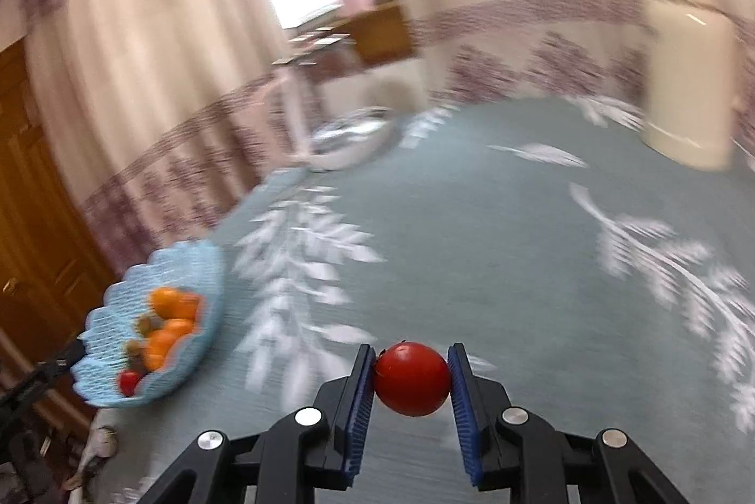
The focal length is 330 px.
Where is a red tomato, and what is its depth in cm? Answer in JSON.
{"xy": [412, 376], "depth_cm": 10.8}
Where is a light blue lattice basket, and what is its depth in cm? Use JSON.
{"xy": [194, 267], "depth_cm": 31.9}
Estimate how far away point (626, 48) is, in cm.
38.1
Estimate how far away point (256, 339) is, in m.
0.254
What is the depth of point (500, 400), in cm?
8.8
